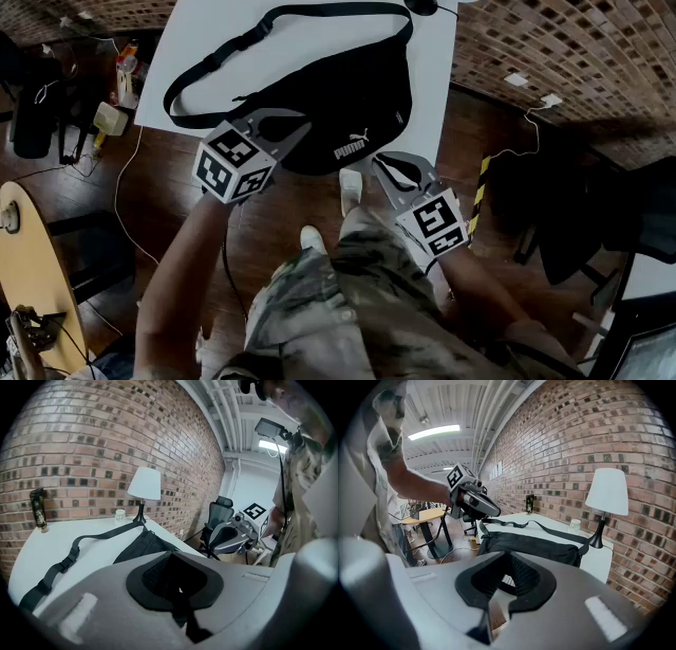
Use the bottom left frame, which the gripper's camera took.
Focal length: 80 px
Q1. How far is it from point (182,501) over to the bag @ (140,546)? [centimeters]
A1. 85.8

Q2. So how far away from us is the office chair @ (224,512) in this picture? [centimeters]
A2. 131.5

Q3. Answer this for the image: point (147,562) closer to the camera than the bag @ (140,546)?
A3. Yep

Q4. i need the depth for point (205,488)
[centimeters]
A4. 146.6

